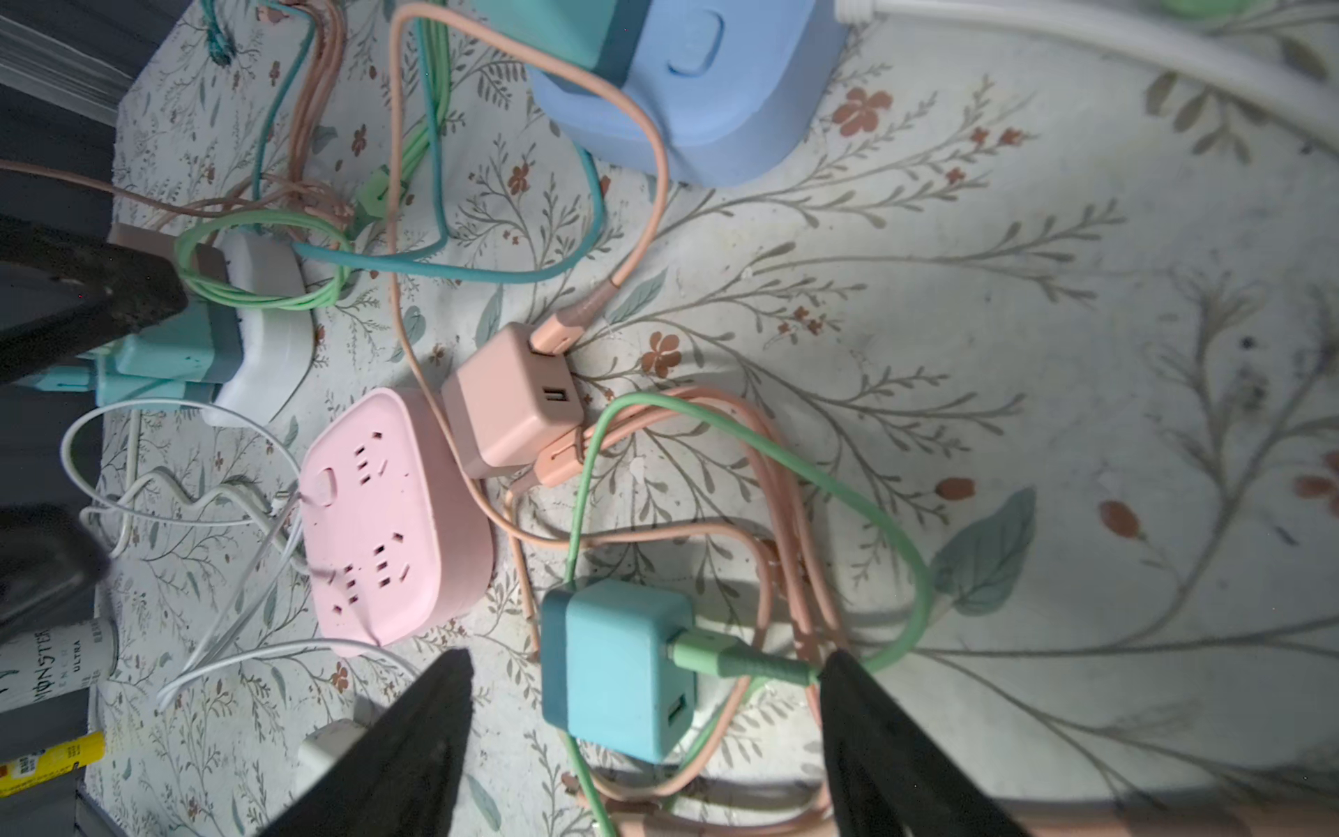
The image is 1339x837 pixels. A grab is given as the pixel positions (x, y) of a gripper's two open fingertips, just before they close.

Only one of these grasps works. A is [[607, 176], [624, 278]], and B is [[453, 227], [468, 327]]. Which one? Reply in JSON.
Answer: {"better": "B", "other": "slips"}

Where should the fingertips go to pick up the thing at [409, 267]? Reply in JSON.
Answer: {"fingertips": [[466, 236], [477, 315]]}

